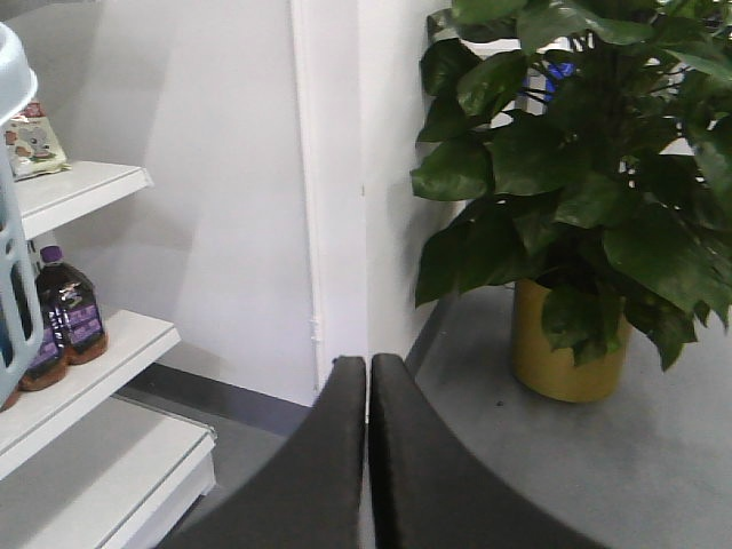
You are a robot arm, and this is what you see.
### Distance from camera to the spot at pixel <594, 149>: does it exceed 200 cm?
1) Yes
2) No
2

### Give an estimate of the distance between the yellow pot at <558, 376> and the spot at pixel <613, 100>.
1) 72.4 cm
2) 47.3 cm
1

### How far from the camera would you say the yellow pot at <558, 376> is?
1) 150.4 cm
2) 304.3 cm
1

### In this image, which is closer: the spot at pixel <390, 443> or the spot at pixel <527, 288>?
1) the spot at pixel <527, 288>
2) the spot at pixel <390, 443>
2

### Relative to the camera, is the spot at pixel <340, 217> nearer than the spot at pixel <391, 430>?
1) No
2) Yes
1

### Under 230 cm from the camera, the spot at pixel <613, 100>?
1) Yes
2) No
1

### Find the distance between the spot at pixel <62, 117> and the camera.
1) 115.4 cm
2) 197.0 cm
3) 39.6 cm
4) 67.7 cm
1

